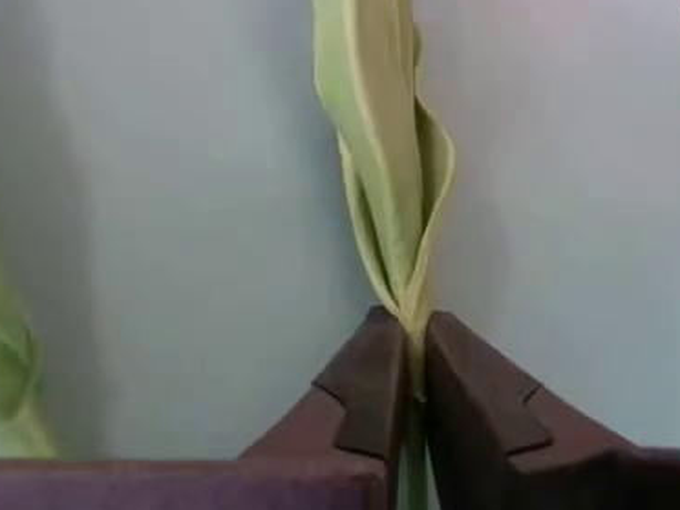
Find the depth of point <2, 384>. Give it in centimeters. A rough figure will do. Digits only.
10

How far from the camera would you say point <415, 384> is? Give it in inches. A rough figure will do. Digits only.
4

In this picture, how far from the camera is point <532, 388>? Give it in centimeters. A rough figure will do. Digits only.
7

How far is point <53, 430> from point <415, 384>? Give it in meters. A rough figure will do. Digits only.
0.06

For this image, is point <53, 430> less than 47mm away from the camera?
No.

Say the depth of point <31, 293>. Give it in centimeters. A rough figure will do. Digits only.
11

